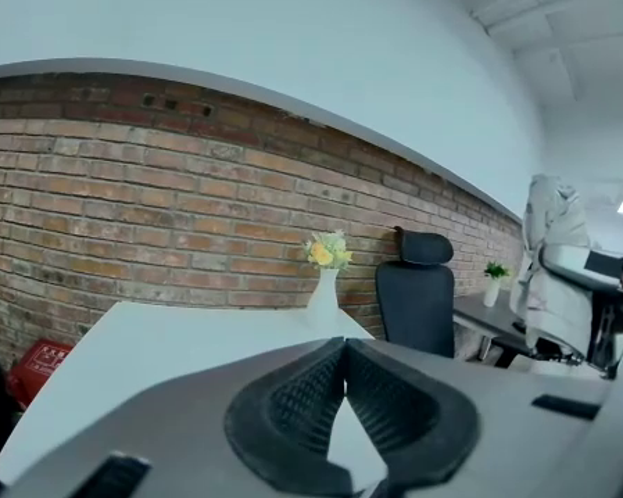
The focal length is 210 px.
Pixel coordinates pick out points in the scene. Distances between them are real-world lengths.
The direct distance between point (371,250) and point (268,230) works out to 439mm.
The distance from point (397,390) to point (246,246) is 669mm.
The depth of point (246,246) is 688mm.
The range from the camera to point (371,250) is 871mm.
Looking through the camera, point (397,390) is about 69mm away.
Going straight from point (222,254) to point (489,279) covers 1438mm.
The camera depth at point (489,279) is 1026mm.
The picture puts point (416,242) at a depth of 783mm.
